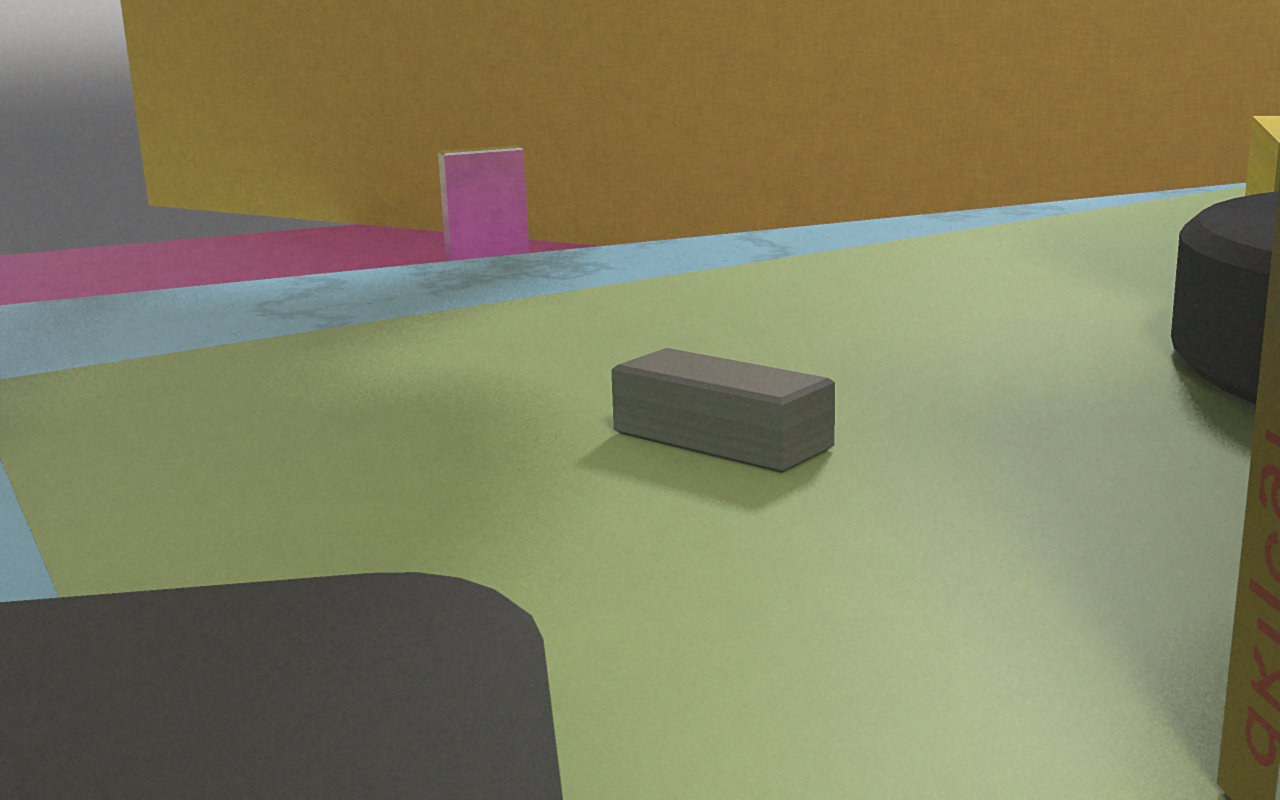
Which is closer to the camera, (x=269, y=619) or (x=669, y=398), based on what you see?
(x=269, y=619)

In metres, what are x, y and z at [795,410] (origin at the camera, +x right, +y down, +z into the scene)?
(0.031, 0.002, 0.275)

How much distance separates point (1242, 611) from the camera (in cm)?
15.8

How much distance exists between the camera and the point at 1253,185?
536 millimetres

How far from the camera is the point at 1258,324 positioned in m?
0.301

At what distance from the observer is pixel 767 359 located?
36.0 centimetres

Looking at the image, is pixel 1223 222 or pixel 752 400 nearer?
pixel 752 400

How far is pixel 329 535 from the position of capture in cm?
25.4

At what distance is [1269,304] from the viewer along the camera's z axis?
0.149 m

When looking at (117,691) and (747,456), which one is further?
(747,456)

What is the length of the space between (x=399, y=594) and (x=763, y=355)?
17.8cm

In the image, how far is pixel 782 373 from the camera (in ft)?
0.948

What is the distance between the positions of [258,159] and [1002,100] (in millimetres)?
2737

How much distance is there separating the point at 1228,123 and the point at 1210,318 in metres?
3.173

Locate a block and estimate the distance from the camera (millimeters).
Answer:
[725,408], 282 millimeters

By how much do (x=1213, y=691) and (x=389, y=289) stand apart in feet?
1.066

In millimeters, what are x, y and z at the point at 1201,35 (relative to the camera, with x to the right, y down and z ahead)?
(1293, -839, 3156)

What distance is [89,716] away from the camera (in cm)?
17.3
